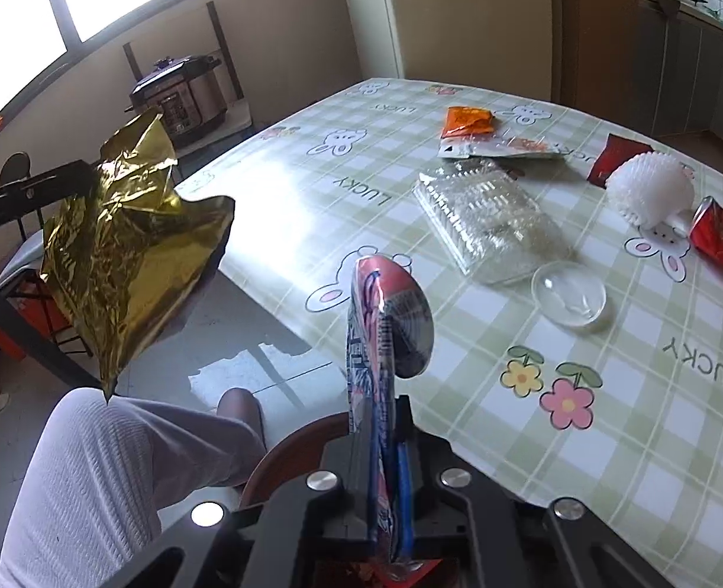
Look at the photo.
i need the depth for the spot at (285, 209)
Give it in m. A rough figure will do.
0.44 metres.
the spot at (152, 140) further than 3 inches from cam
Yes.
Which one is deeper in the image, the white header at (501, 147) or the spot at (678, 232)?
Probably the white header at (501, 147).
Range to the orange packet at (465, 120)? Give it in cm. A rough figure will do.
It's roughly 49 centimetres from the lens.
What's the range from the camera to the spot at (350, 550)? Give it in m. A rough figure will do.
The spot at (350, 550) sits about 0.06 metres away.
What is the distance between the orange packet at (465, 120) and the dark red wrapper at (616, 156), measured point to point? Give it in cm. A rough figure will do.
About 23 centimetres, straight-line.
